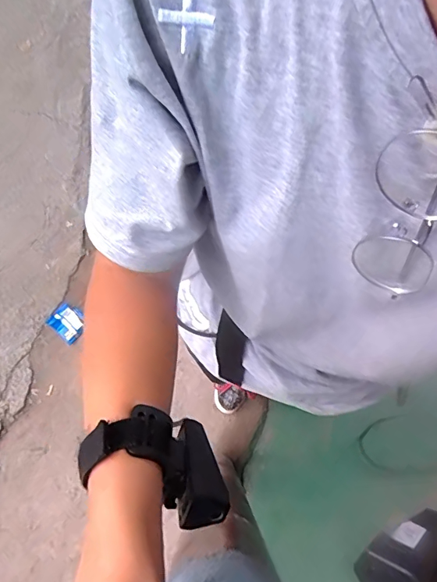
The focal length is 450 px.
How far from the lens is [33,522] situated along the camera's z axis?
137.7 centimetres

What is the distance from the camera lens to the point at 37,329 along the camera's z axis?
1581 millimetres

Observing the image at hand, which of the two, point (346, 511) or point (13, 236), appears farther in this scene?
point (13, 236)

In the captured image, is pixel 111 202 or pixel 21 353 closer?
pixel 111 202

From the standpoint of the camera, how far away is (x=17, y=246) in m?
1.625

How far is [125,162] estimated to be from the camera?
1.033ft

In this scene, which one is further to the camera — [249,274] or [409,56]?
[249,274]

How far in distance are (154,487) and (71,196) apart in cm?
155.0

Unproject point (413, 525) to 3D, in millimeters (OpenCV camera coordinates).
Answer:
(110, 133, 254)

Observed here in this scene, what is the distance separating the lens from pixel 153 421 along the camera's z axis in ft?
0.941

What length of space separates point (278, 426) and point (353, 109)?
1356 mm

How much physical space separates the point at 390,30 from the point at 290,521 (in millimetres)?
1404

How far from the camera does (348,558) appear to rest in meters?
1.275

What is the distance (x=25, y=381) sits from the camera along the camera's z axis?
1.542 m

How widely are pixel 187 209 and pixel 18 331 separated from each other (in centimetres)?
145.3

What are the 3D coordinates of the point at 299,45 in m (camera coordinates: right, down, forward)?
(0.038, -0.117, 0.213)

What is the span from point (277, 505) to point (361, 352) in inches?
45.52

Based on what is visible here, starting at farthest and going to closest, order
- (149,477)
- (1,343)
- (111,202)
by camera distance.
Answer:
(1,343), (111,202), (149,477)

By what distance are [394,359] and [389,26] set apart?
9.78 inches

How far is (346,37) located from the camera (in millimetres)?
197

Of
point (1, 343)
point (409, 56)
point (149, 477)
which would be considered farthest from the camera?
point (1, 343)

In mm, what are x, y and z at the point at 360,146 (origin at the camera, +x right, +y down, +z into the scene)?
(72, -74, 228)

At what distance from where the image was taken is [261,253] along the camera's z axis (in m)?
0.314
